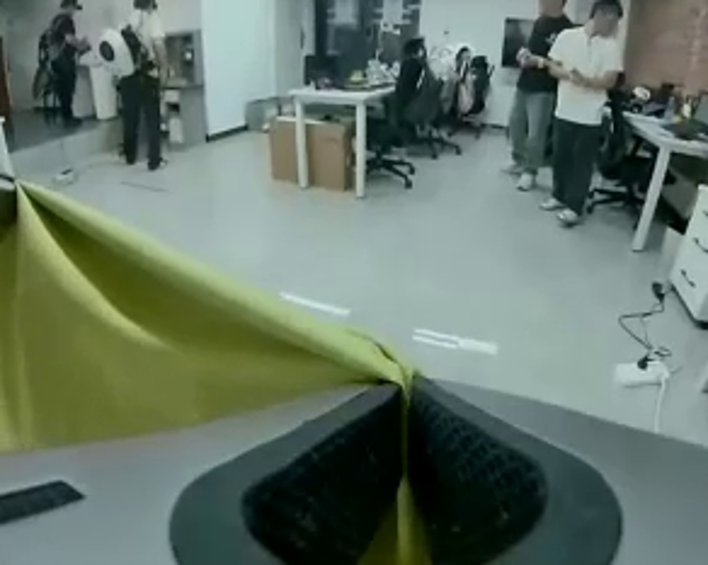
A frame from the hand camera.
Question: please estimate depth for the point at <495, 35>
Options: 3.92 meters | 1.37 meters | 2.32 meters
Answer: 3.92 meters

Question: Looking at this photo, what's the depth of the point at <469, 18>?
Options: 2.43 meters | 3.92 meters | 0.93 meters | 1.51 meters
Answer: 3.92 meters

Question: What's the straight distance from the point at <423, 192> over to the point at <469, 18>?
Options: 3.23 meters | 1.04 meters | 1.83 meters
Answer: 3.23 meters

Question: Which of these two is further from the camera: the point at <423, 192>, the point at <534, 241>?
Options: the point at <534, 241> | the point at <423, 192>
Answer: the point at <423, 192>

Question: Give me the range from the camera to the point at <629, 1>.
Options: 2.97 meters | 11.15 meters | 5.76 meters | 21.61 meters
Answer: 2.97 meters

Question: distance the point at <355, 73> and the point at <495, 35>
Options: 2.64 meters | 4.20 meters
Answer: 2.64 meters

Question: Work out how far the point at <297, 168> is from the camera's viewpoint.
Options: 2.77 meters | 1.37 meters
Answer: 2.77 meters

Question: What's the z-distance of the point at <355, 73> from the camera?
Options: 8.63 meters | 1.62 meters | 4.94 meters | 2.83 meters
Answer: 2.83 meters

